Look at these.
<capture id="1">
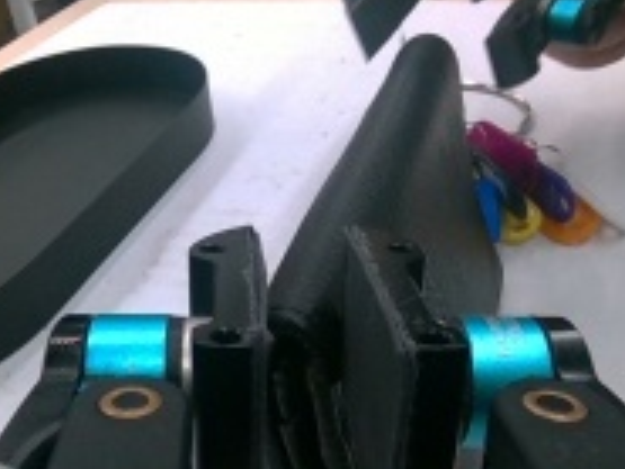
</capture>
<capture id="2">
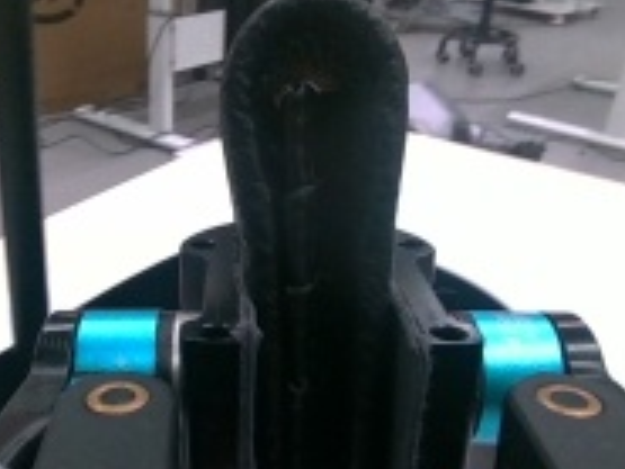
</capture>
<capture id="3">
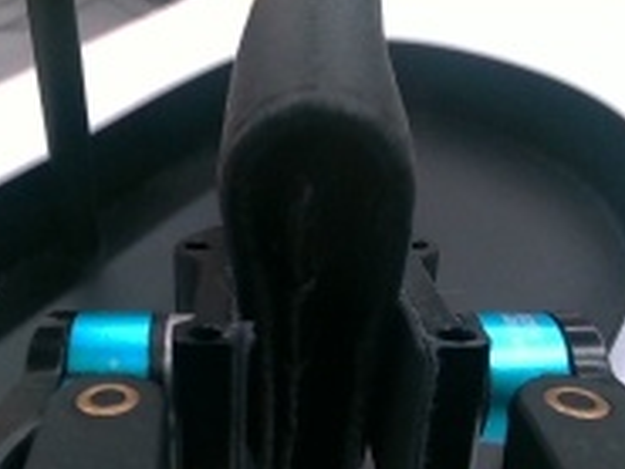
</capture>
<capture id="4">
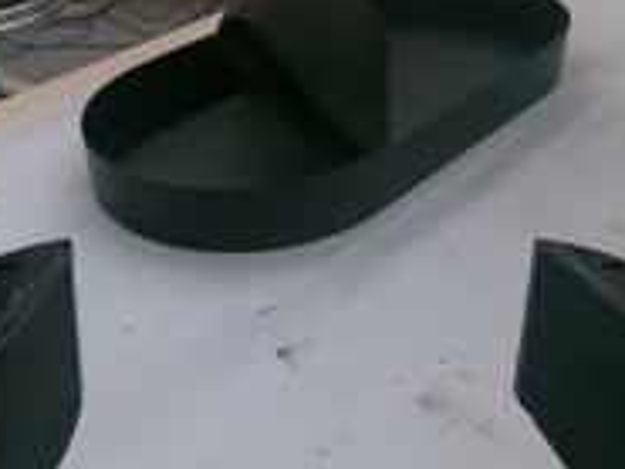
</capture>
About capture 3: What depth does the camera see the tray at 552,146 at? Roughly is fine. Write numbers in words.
twenty-seven centimetres
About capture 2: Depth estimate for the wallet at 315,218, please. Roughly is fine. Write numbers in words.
eight centimetres
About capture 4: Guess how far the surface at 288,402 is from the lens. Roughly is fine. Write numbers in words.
twenty-three centimetres
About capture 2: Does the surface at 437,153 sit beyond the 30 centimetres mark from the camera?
yes
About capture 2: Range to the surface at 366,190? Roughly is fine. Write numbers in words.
eight centimetres
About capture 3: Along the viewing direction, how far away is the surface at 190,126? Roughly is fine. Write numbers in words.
twenty-six centimetres
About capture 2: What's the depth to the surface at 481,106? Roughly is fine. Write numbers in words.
two hundred eighty-eight centimetres
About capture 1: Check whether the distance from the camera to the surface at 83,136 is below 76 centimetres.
yes
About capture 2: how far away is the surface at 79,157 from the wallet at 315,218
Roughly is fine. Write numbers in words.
two hundred nine centimetres
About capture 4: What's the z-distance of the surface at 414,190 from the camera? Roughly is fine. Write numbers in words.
thirty-three centimetres
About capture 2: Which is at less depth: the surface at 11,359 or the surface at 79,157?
the surface at 11,359
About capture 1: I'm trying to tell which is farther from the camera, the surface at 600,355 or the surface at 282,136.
the surface at 282,136
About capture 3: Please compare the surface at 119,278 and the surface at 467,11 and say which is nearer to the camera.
the surface at 119,278
